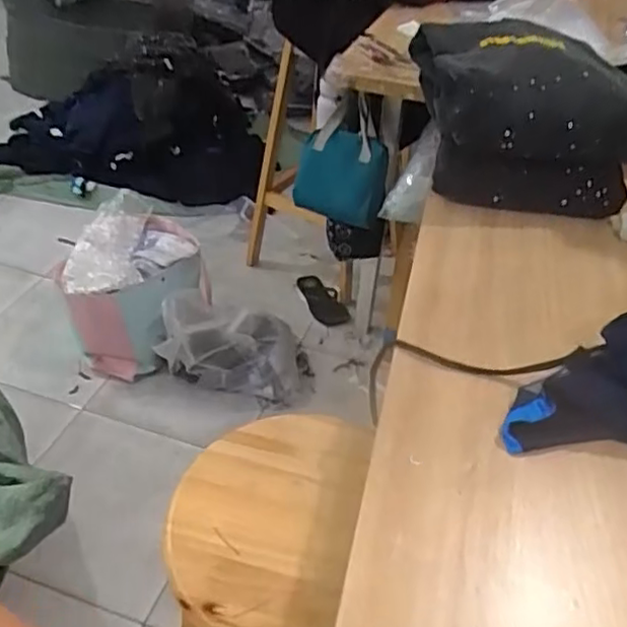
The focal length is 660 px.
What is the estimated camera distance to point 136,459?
5.009ft

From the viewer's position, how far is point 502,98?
811 mm

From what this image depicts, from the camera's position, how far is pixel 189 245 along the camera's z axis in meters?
1.731

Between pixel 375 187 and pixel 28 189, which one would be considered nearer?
pixel 375 187

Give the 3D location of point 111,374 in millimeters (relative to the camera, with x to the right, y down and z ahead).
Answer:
(-515, 157, 1692)

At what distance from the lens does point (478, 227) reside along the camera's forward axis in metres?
0.889

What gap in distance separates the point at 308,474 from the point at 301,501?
3.6cm

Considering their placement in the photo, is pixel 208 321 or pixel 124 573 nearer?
pixel 124 573

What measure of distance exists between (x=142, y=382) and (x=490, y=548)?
1279 mm

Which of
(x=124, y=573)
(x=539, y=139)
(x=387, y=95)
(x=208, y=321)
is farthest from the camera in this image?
(x=208, y=321)

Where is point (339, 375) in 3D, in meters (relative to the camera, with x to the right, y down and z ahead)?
(0.068, 0.163, 1.726)

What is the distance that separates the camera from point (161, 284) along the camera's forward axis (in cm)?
160.5

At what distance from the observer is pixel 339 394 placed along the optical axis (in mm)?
1640

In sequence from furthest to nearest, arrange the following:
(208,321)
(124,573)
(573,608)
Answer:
(208,321) > (124,573) > (573,608)

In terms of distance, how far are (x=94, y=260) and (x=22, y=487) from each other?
0.655 m

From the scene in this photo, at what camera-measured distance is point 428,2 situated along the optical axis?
56.52 inches

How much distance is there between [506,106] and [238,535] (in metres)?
0.592

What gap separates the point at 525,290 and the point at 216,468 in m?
0.413

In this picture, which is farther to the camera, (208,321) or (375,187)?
(208,321)

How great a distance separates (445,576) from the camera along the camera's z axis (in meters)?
0.496

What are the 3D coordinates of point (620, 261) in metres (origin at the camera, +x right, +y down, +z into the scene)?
(0.373, -0.063, 0.802)

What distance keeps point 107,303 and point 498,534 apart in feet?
4.017

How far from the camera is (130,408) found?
5.299 ft
